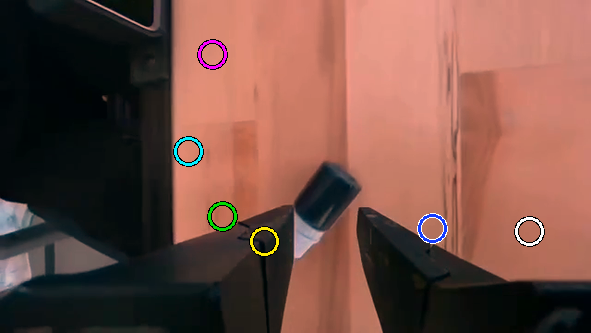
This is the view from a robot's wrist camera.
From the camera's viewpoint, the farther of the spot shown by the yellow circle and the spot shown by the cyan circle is the spot shown by the cyan circle.
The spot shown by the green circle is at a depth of 0.15 meters.
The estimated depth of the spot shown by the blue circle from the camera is 0.12 meters.
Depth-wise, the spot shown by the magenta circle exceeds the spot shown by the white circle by 0.05 meters.
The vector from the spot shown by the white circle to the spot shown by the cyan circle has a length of 0.16 meters.
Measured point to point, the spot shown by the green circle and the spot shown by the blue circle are 0.10 meters apart.
